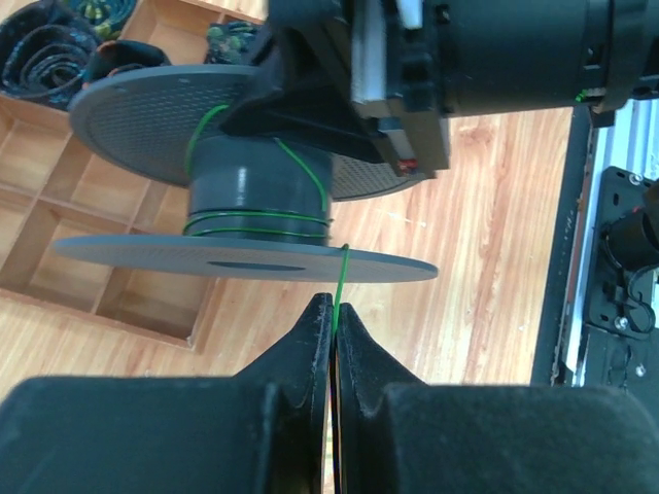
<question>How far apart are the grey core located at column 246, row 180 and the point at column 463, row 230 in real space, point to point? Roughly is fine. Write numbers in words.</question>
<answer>thirty-three centimetres</answer>
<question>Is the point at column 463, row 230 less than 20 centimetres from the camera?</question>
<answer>no</answer>
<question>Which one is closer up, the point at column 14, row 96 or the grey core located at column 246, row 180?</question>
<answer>the grey core located at column 246, row 180</answer>
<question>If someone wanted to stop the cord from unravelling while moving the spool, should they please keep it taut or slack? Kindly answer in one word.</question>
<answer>Taut</answer>
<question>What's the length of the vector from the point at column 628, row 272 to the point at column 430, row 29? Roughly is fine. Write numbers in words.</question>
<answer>forty-nine centimetres</answer>
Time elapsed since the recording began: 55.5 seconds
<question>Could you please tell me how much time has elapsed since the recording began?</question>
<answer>55.5 seconds have elapsed since the recording began.</answer>
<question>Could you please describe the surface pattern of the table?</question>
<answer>The table has a light wood-grain pattern.</answer>
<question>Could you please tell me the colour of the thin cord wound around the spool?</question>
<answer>Bright green</answer>
